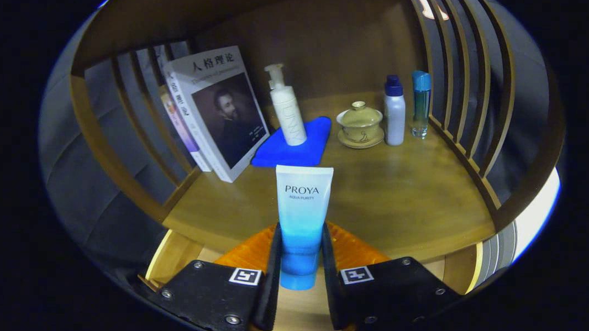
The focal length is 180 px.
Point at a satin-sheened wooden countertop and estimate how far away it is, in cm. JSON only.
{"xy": [394, 195], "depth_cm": 20.4}
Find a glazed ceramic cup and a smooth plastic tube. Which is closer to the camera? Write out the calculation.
Glazed ceramic cup: pixel (359, 119), depth ≈ 27.6 cm
Smooth plastic tube: pixel (303, 213), depth ≈ 12.5 cm
Depths: 12.5 < 27.6
Closer to the camera: smooth plastic tube
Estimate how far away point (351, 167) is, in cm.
27.5
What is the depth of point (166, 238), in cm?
22.5
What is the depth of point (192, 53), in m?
0.336
